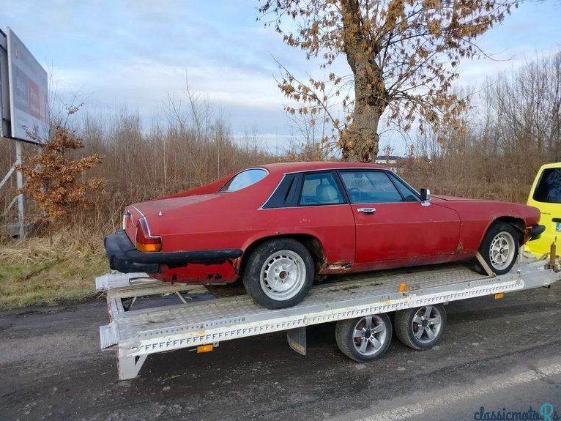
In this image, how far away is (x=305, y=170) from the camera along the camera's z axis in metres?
4.37

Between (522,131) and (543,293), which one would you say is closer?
(543,293)

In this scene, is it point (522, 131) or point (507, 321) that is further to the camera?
point (522, 131)

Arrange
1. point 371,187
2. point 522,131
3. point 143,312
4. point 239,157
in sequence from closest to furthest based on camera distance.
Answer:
point 143,312 → point 371,187 → point 239,157 → point 522,131

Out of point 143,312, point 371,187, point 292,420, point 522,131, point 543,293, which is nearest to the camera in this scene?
point 292,420

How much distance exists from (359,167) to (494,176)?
15.6 m

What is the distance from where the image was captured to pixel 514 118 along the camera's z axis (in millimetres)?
18664

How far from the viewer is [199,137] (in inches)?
522

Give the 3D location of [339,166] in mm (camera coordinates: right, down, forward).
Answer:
(621, -462, 4574)

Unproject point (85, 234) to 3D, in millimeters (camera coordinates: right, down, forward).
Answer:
(-4239, 526, 9384)

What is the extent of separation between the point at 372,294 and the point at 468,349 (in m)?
1.28

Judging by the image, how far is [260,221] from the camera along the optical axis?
3.87m

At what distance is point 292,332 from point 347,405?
921 millimetres

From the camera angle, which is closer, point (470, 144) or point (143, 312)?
point (143, 312)

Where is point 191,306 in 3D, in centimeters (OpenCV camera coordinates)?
(-82, 88, 398)

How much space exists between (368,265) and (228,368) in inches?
68.2

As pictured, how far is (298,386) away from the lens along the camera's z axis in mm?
3782

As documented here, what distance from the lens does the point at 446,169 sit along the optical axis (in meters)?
18.2

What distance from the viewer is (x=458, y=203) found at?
16.7 feet

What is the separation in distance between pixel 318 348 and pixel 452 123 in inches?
271

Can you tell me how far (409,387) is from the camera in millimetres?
3735

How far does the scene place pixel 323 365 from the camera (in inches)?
166

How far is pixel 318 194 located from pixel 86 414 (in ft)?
9.03
